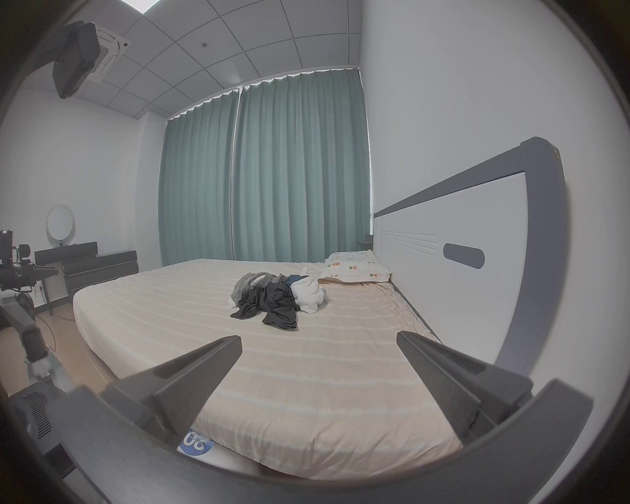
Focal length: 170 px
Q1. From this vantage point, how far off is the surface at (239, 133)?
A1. Roughly 186.7 cm

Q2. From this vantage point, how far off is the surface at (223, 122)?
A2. Roughly 187.1 cm

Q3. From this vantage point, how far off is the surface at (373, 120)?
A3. Roughly 126.8 cm

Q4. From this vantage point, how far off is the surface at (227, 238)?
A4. Roughly 211.2 cm

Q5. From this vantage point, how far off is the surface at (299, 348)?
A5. Roughly 43.4 cm

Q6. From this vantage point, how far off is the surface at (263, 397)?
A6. Roughly 27.0 cm

